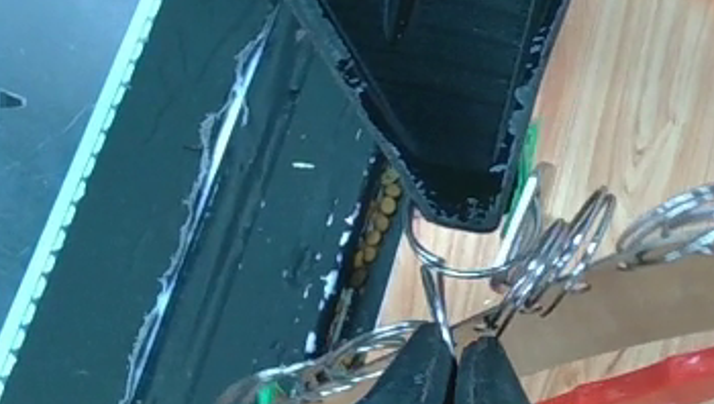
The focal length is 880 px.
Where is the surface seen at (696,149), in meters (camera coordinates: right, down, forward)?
(0.124, -0.019, 0.306)

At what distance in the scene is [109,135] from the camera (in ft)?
1.275

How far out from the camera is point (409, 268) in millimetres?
327

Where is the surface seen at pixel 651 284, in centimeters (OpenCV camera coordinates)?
(4.5, 1.3, 12.8)

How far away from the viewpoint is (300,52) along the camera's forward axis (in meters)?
0.376

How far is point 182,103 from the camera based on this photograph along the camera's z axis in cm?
38.2

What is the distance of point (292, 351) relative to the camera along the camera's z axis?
33.1 centimetres

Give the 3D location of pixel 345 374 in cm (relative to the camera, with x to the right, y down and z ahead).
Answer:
(-0.2, 3.5, 17.6)

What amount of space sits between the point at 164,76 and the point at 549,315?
0.286 m

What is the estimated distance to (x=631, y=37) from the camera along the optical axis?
331 millimetres

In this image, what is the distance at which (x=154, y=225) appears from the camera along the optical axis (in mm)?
365

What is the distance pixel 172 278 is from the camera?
354mm

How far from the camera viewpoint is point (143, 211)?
0.369m

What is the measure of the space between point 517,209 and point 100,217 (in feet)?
0.858

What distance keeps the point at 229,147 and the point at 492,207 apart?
235 millimetres
